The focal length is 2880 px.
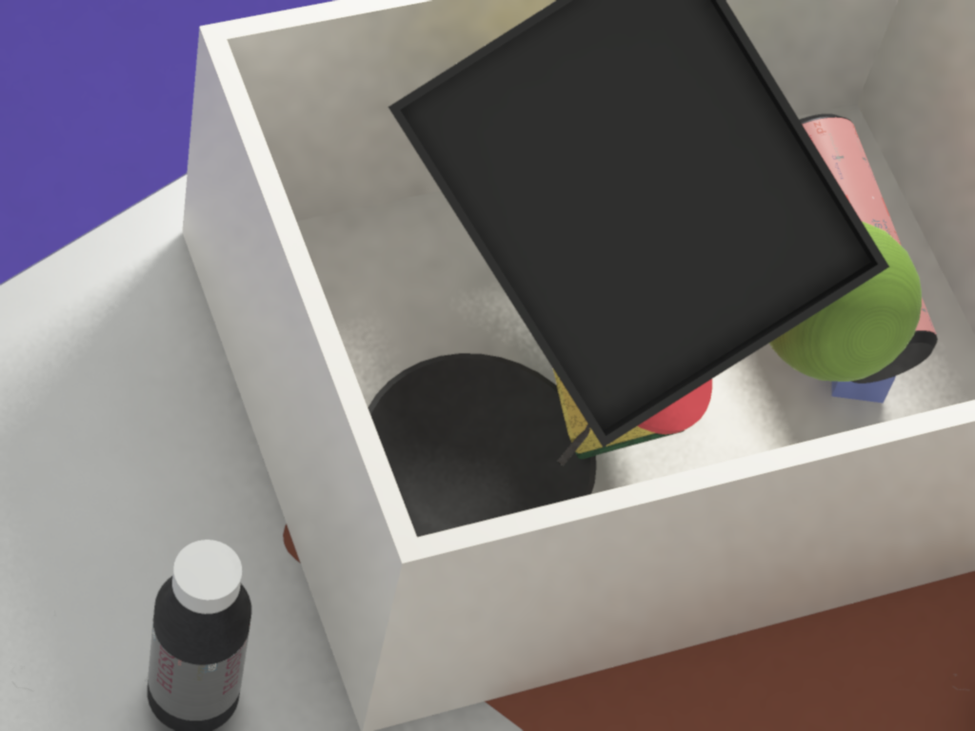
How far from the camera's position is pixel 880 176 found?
1587mm

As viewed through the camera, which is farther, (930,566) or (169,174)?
(169,174)

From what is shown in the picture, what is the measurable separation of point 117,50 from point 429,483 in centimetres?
116.4

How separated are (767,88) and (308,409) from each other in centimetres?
25.7

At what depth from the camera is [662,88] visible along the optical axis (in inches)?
52.19

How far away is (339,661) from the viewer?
54.26 inches

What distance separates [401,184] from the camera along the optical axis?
59.91 inches

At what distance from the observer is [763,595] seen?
139.3 cm

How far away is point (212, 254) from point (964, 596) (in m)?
0.417

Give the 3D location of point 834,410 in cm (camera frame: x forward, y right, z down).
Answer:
(149.9, 18.1, 2.4)

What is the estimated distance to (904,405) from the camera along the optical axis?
1.507 meters

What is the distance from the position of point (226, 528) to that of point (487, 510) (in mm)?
130

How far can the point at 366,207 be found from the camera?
1528 millimetres

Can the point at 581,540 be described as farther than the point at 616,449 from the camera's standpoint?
No

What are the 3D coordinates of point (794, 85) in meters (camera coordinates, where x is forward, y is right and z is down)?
(1.574, 0.168, -0.154)

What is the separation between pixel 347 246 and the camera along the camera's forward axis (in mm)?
1512

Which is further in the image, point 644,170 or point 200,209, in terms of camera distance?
point 200,209

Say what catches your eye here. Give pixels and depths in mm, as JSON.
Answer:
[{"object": "tray", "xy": [639, 196], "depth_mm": 1330}]
